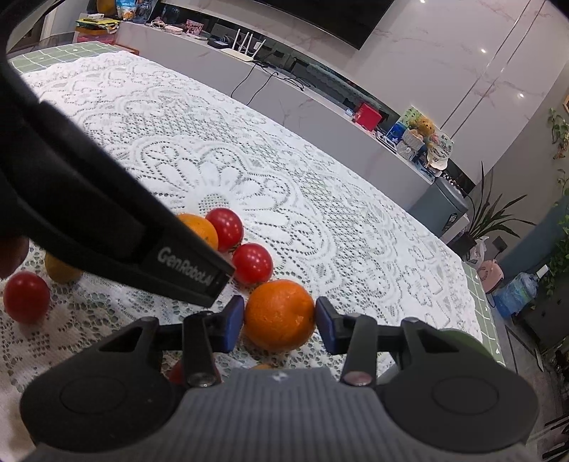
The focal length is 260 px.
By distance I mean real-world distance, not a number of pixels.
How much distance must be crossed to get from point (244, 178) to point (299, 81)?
1.496 m

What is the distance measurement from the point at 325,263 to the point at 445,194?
49.73 inches

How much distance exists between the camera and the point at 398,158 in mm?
1354

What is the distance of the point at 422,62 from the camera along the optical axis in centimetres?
117.4

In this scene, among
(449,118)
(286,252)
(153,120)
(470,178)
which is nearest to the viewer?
(286,252)

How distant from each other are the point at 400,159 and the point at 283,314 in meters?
1.488

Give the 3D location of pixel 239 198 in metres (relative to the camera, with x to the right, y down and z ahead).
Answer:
(-0.041, -0.041, 0.261)

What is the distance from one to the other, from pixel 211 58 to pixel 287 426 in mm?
1695

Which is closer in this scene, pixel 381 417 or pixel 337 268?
pixel 381 417

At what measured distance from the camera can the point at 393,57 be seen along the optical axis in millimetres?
1214

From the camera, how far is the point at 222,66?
1.285 meters

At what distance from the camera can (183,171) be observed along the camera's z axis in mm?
248

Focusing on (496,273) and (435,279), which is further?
(496,273)

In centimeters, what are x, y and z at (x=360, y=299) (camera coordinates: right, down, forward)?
(7.7, 5.8, 24.6)

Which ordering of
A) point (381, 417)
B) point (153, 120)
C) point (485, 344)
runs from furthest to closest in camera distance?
point (485, 344)
point (153, 120)
point (381, 417)

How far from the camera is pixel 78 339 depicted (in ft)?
0.363

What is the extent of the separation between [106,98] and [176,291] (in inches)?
14.02

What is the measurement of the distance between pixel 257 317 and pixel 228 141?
0.260m

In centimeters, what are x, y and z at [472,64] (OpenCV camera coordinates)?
(119.6, -108.7, 105.4)

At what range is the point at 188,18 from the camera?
1380 mm

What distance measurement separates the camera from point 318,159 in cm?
42.7

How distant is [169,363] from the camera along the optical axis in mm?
127

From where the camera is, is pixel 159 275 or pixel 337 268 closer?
pixel 159 275
